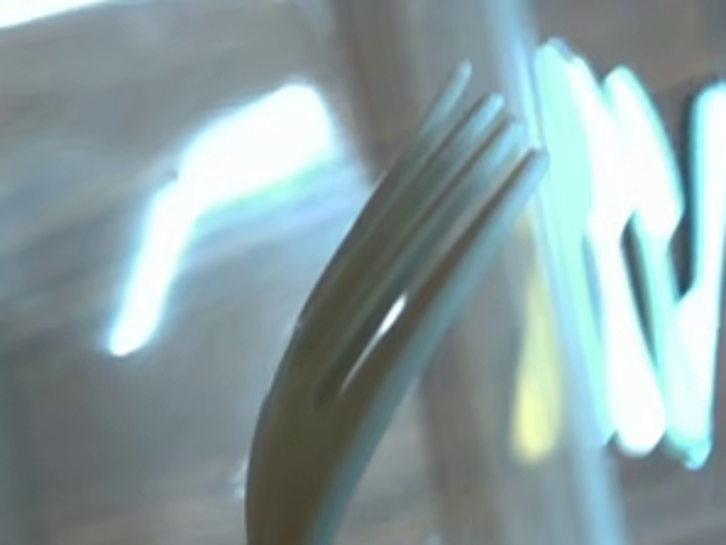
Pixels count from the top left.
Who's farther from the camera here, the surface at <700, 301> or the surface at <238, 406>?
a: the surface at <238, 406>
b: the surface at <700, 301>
b
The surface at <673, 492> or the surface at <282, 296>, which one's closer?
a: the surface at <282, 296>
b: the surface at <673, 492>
a
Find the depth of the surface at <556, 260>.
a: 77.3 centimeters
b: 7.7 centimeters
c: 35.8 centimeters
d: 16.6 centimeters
c
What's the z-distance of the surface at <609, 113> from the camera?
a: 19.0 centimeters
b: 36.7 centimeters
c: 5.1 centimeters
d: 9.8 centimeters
b
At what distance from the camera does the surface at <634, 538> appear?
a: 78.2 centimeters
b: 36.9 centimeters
b
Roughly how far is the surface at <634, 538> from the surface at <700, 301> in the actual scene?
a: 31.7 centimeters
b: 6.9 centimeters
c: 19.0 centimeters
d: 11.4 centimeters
d
